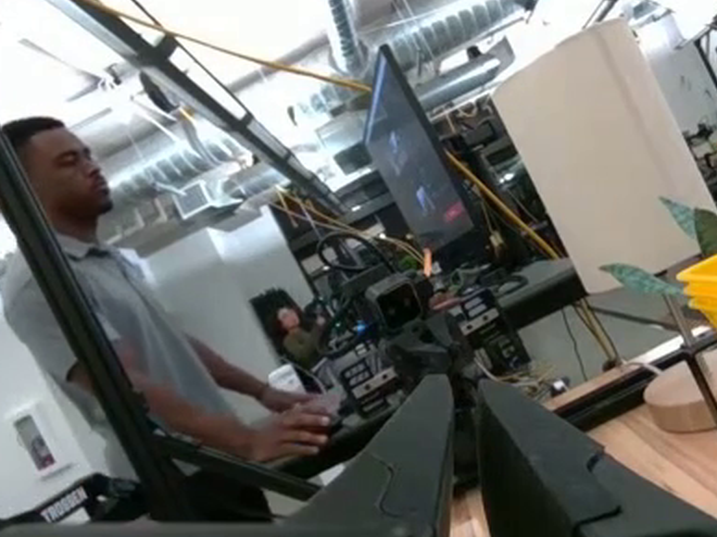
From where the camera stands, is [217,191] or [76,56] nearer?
[76,56]

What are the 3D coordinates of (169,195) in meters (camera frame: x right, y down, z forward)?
(-1.588, -0.615, 5.312)

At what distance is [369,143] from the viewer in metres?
1.603

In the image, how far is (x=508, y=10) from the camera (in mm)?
4957

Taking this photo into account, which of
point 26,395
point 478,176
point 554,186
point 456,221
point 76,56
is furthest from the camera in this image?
point 26,395

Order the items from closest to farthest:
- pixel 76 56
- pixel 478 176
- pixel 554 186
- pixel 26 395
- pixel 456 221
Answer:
1. pixel 554 186
2. pixel 456 221
3. pixel 478 176
4. pixel 76 56
5. pixel 26 395

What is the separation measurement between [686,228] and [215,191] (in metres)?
5.084

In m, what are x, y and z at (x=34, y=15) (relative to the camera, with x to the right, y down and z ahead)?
(-1.515, -1.187, 3.021)

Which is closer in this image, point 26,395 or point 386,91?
point 386,91

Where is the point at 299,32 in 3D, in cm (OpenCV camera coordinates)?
(-41.6, -170.7, 449.5)

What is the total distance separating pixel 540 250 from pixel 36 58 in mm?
3044

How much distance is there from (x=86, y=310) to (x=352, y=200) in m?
4.439

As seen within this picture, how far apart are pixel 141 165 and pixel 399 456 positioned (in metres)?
5.160

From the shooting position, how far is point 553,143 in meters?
0.595

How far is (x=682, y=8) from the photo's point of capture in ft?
15.821

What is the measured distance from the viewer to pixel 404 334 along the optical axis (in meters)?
0.597

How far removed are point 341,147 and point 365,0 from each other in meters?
1.150

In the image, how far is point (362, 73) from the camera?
197.44 inches

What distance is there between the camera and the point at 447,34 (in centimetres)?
494.6

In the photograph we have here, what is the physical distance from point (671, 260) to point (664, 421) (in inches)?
7.18

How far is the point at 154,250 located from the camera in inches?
211.47

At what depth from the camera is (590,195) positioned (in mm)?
582

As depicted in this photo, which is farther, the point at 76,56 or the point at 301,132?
the point at 301,132
